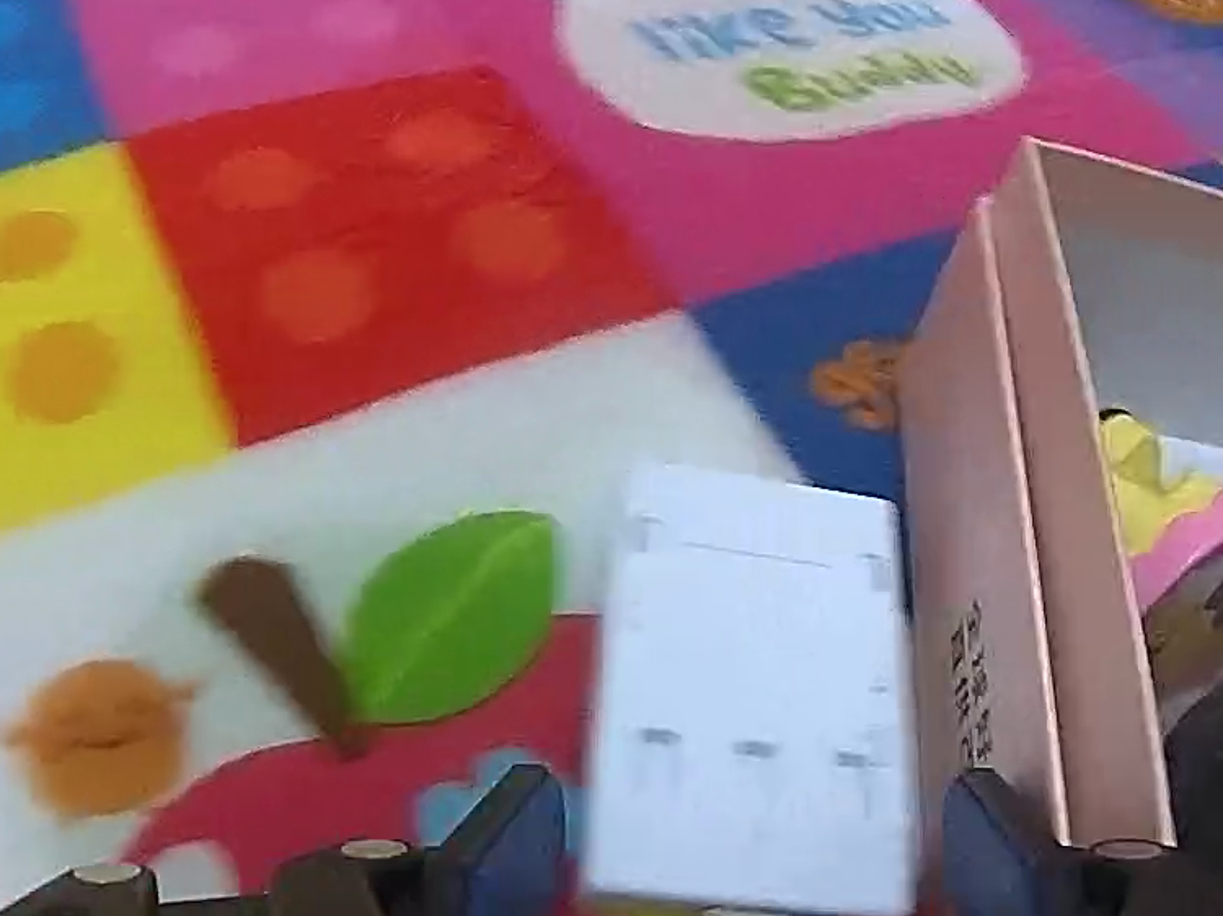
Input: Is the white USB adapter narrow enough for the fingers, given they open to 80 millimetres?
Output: Yes
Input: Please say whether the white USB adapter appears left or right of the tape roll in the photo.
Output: Left
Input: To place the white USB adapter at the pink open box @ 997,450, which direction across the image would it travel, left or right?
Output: Right
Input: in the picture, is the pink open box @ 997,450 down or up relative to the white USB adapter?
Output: Up
